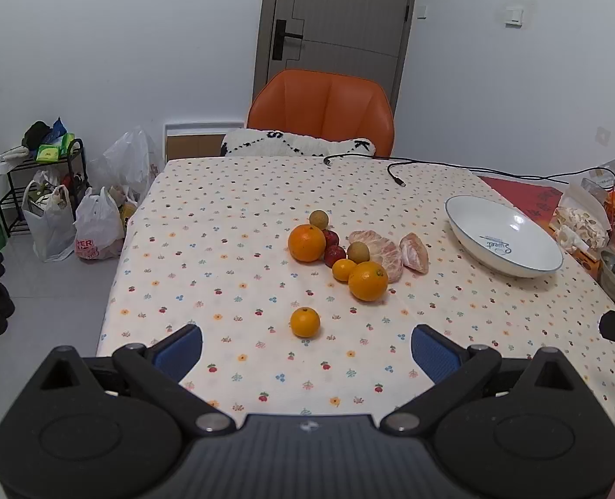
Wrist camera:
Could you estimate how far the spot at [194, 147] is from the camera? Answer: approximately 63.1in
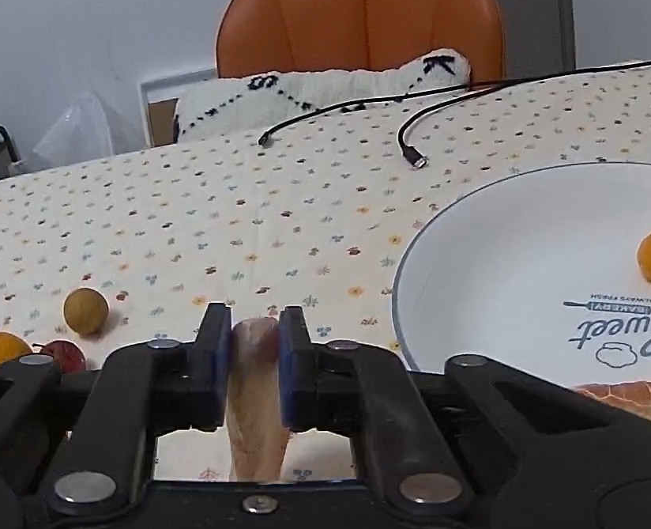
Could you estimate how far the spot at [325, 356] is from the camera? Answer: approximately 4.2in
